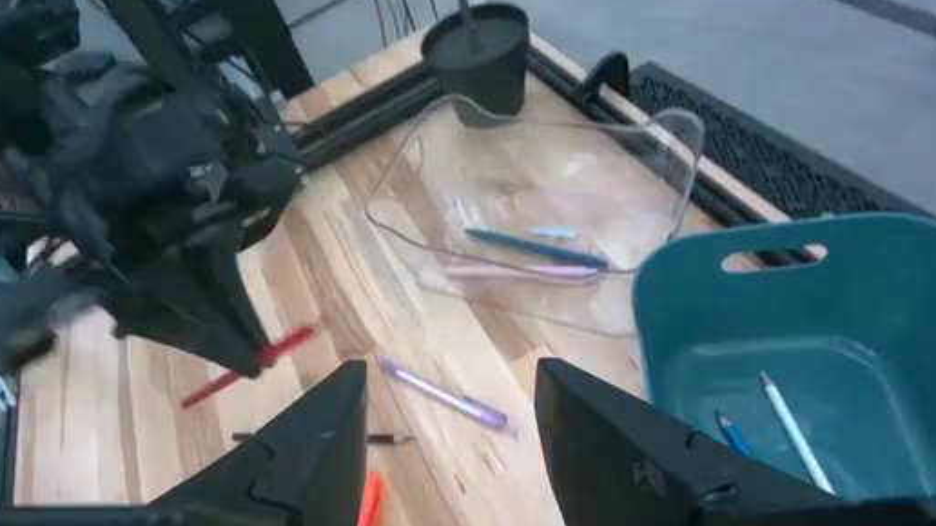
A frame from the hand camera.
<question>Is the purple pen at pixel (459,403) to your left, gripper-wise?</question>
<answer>no</answer>
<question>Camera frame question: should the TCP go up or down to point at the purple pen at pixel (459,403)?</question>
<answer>As shown by the wrist cam, the gripper reaches the purple pen at pixel (459,403) in aim by moving down.</answer>
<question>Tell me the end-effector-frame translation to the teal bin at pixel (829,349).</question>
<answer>In the end effector's frame, the offset from the fingertips to the teal bin at pixel (829,349) is 30.3 cm right, 14.0 cm down and 28.2 cm forward.</answer>
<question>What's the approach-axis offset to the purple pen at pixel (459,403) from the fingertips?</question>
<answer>Along where the gripper points, the separation between its tips and the purple pen at pixel (459,403) is 32.9 cm.</answer>
